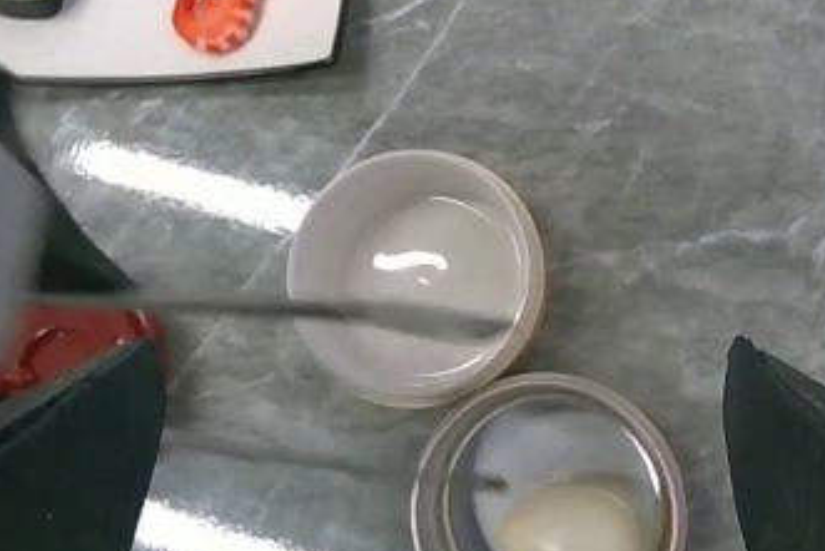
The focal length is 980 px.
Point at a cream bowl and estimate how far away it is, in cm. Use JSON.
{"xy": [417, 225], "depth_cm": 47.3}
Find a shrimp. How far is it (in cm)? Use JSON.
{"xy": [213, 23], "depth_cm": 50.6}
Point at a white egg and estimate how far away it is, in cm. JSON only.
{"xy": [572, 542], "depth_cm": 40.9}
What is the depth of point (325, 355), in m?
0.436
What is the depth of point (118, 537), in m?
0.131
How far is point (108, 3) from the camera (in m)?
0.527
